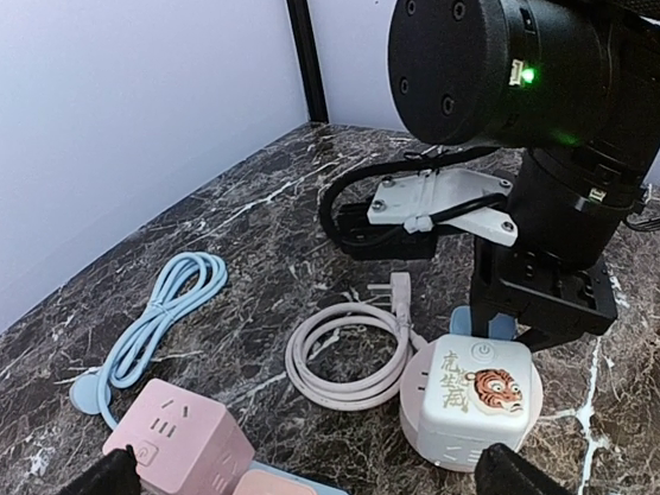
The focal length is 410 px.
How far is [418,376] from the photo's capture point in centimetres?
26.8

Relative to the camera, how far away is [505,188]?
0.649 ft

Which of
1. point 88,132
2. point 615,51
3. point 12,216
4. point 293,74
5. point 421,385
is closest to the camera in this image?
point 615,51

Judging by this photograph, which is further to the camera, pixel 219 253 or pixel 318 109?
pixel 318 109

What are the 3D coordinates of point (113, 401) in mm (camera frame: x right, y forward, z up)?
(-193, 311, -138)

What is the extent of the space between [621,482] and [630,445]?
1.21 inches

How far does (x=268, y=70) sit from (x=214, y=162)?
8.61 inches

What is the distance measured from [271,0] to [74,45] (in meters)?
0.406

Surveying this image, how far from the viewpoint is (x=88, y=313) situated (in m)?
0.417

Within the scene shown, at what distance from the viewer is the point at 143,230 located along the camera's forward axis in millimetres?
553

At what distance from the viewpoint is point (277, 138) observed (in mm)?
803

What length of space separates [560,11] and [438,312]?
11.41 inches

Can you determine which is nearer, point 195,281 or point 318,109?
point 195,281

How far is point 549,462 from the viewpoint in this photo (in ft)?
0.730

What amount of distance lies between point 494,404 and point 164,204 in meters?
0.582

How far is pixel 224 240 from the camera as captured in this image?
0.497 m

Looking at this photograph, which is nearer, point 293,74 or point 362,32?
point 362,32

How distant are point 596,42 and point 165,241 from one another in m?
0.524

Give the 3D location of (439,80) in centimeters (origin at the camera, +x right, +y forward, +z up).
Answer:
(3.2, 10.7, 4.7)

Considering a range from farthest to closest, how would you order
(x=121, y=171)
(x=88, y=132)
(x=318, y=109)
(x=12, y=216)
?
(x=318, y=109) > (x=121, y=171) > (x=88, y=132) > (x=12, y=216)

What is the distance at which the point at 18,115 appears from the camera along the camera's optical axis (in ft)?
1.300

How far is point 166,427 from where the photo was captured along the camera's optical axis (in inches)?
7.67

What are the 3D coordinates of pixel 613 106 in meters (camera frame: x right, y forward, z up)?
(0.095, 0.109, 0.047)
